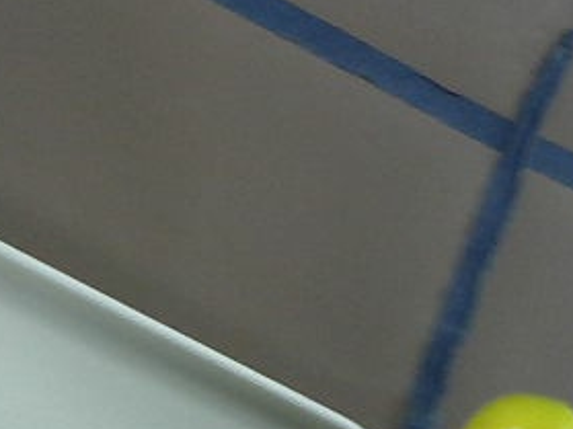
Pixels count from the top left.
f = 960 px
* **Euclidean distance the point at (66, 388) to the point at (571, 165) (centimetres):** 15
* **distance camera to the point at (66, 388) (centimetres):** 24
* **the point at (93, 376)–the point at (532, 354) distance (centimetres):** 12
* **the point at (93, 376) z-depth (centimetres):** 24
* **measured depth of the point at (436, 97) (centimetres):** 27
